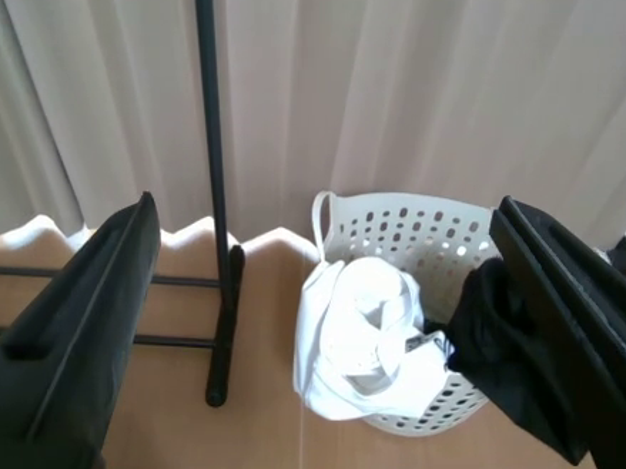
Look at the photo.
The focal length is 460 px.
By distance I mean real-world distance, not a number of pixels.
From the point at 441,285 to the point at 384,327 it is 16 inches.
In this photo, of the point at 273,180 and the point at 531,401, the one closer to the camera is the point at 531,401.
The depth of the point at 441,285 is 41 inches.
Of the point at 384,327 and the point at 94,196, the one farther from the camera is the point at 94,196.
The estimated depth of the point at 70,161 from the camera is 39 inches.
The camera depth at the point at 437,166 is 41 inches.
